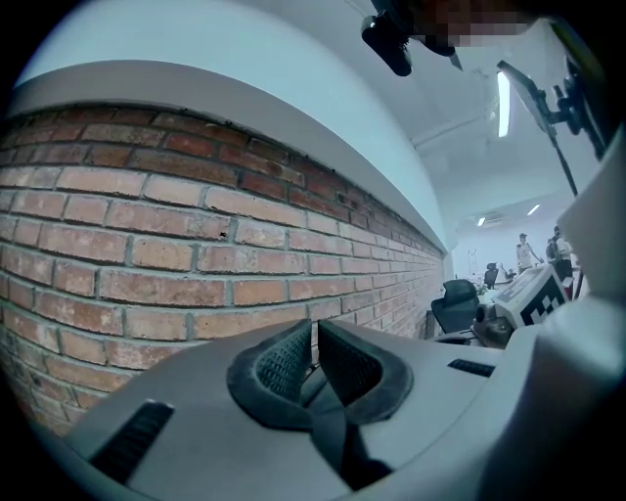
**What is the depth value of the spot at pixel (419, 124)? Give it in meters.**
1.445 m

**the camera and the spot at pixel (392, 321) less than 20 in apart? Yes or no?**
No

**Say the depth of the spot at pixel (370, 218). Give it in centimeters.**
59.6 cm

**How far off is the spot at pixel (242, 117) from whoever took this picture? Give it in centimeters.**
23.2 cm

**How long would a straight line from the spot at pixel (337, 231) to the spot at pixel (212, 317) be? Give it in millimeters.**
384 mm

